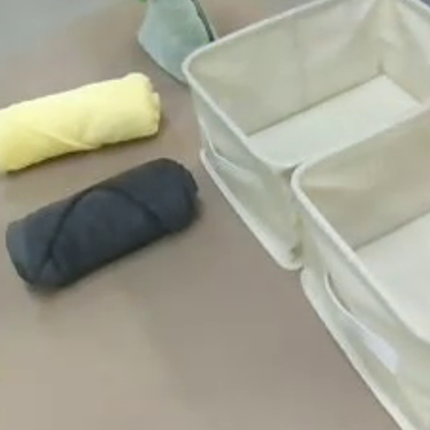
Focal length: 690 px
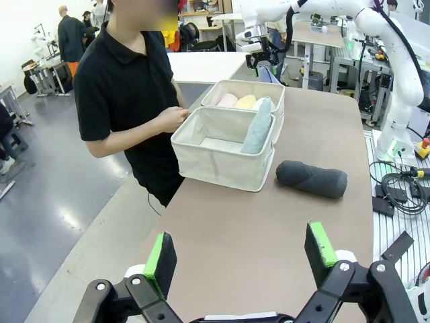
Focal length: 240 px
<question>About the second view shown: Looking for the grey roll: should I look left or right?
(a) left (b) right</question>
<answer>(b)</answer>
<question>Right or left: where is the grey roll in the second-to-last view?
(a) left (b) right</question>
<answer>(a)</answer>
